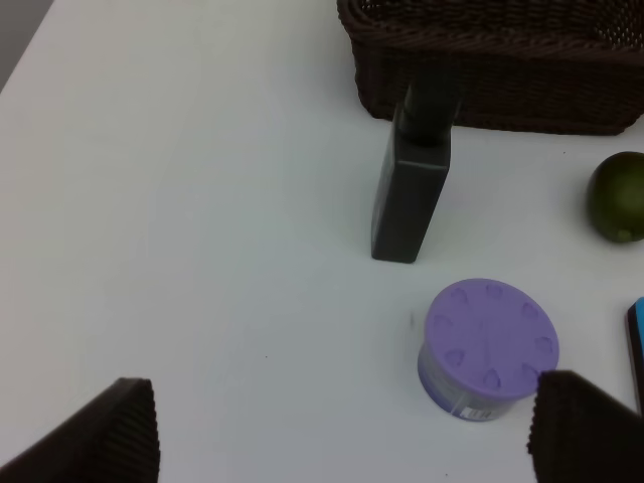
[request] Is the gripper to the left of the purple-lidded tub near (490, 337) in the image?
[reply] yep
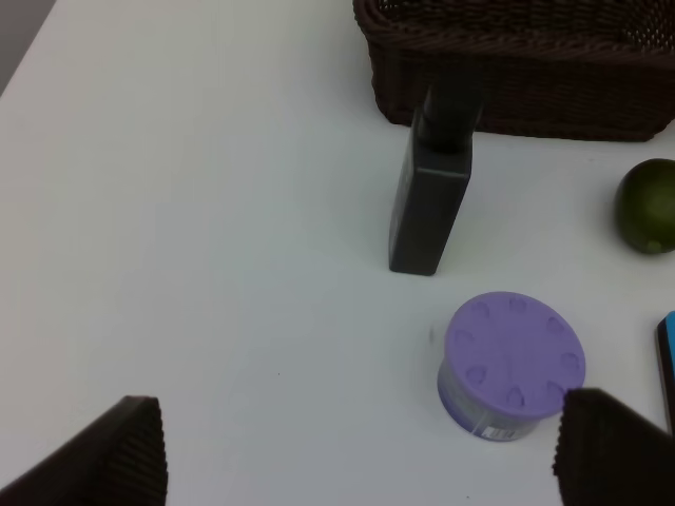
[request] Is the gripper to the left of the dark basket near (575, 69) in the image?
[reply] yep
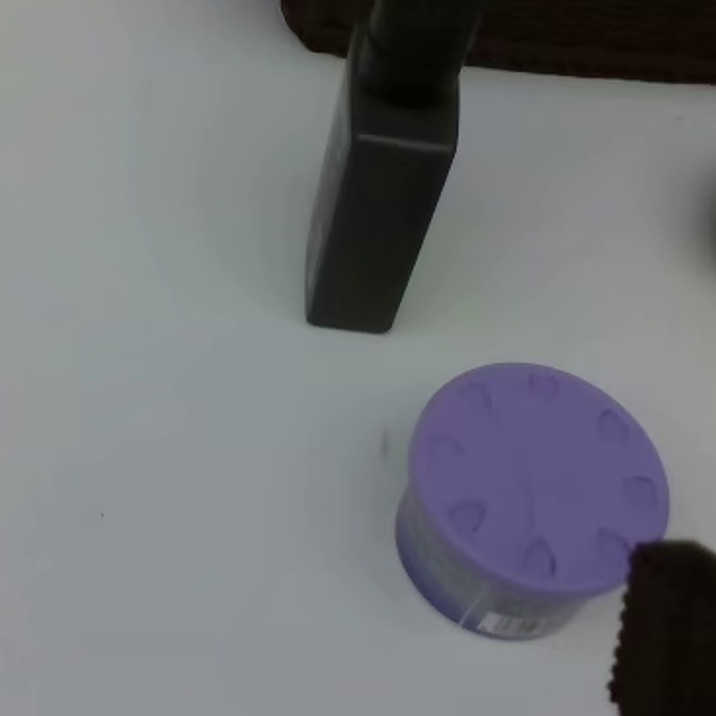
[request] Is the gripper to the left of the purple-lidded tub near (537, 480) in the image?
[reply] yep
